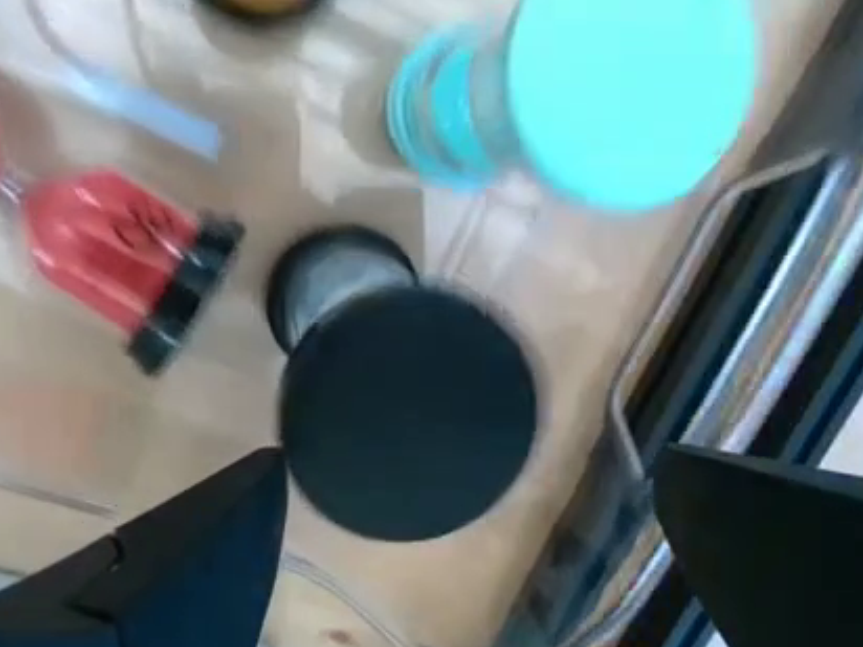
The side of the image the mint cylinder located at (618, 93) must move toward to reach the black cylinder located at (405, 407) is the left.
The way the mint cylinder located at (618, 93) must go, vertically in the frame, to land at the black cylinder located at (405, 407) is down.
